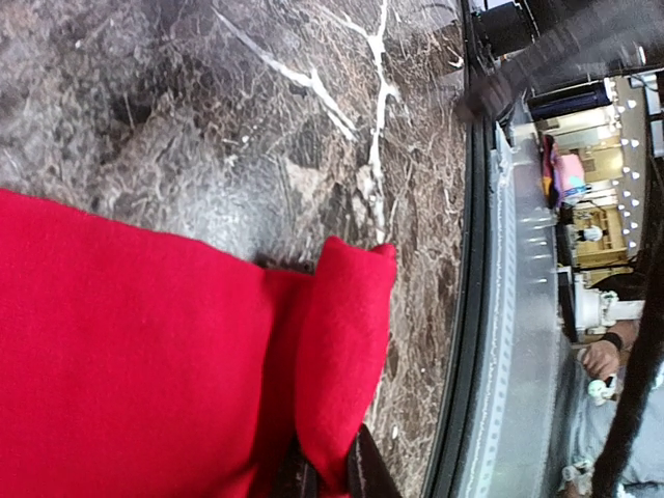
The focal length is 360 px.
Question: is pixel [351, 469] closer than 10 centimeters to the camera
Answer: yes

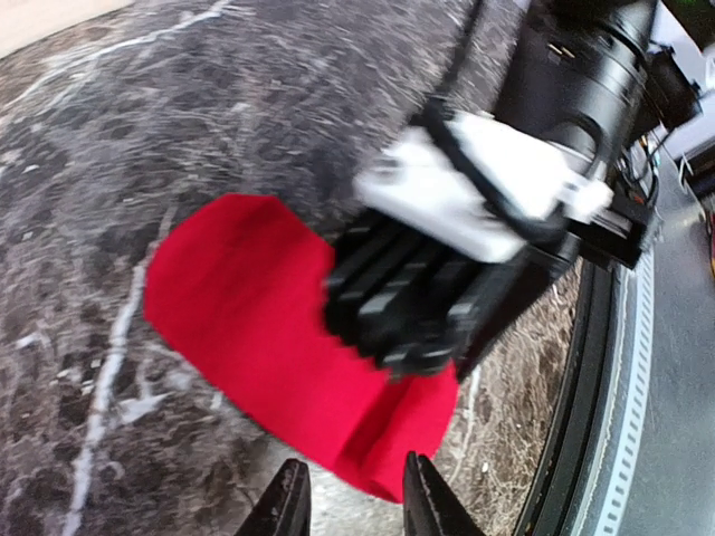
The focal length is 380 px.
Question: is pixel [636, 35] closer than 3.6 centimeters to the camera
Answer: no

